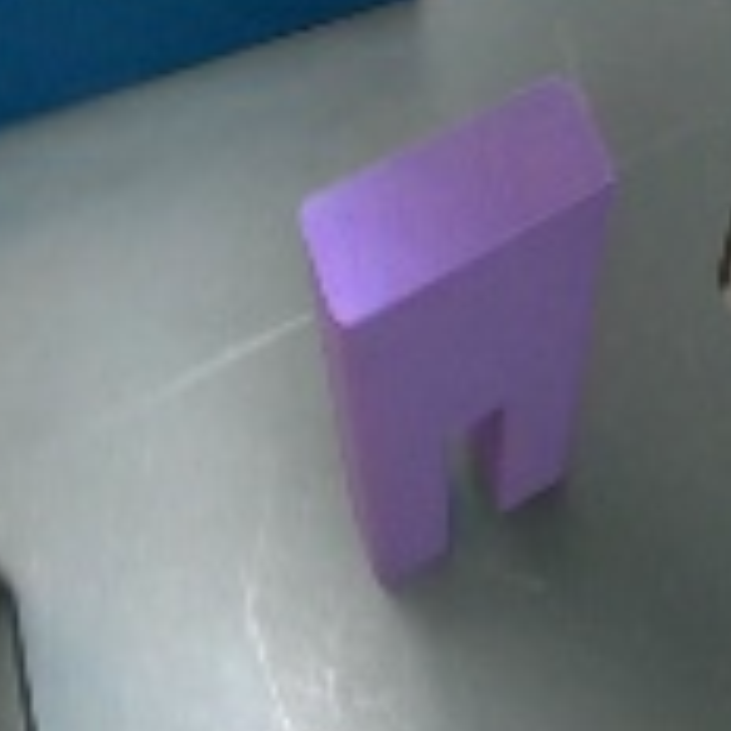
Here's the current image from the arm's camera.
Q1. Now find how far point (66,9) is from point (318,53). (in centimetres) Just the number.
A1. 7.4

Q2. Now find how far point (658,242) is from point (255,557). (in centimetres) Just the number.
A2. 12.8

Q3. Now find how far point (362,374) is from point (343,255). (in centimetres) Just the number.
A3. 1.7

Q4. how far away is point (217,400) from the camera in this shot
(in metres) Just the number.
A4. 0.270

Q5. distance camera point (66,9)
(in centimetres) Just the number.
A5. 28.2

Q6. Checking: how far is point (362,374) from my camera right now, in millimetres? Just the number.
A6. 173

